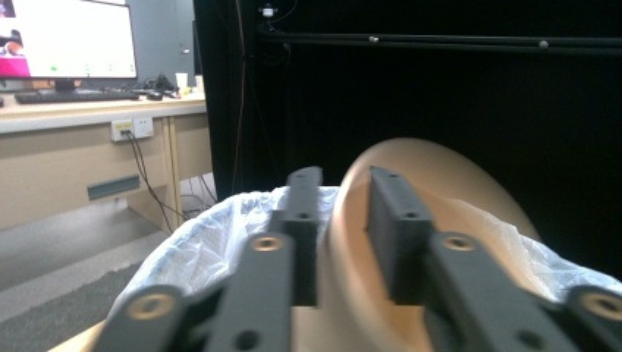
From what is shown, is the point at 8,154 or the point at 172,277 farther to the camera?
the point at 8,154

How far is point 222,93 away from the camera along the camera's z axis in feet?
4.600

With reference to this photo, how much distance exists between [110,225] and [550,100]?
2.108m

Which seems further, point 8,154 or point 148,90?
point 148,90

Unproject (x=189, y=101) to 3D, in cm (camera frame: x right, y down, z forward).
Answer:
(-60.7, -37.1, 158.5)

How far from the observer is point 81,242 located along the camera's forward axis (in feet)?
5.388

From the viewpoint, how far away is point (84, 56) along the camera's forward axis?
1.484 m

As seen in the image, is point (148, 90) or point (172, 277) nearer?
point (172, 277)

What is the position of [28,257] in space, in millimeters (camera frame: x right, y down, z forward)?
(-1347, 387, 1504)

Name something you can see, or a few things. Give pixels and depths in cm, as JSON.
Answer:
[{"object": "monitor", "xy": [66, 37], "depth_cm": 141.5}]

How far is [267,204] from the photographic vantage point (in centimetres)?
23.6

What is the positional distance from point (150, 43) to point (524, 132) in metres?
4.692

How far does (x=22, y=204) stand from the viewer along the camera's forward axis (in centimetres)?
117.4

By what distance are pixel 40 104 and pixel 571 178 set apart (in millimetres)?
1870

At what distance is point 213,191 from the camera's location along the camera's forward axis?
2010mm

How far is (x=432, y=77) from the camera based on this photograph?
104.0cm

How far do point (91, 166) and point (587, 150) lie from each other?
1.721m

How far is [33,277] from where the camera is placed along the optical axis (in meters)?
1.381
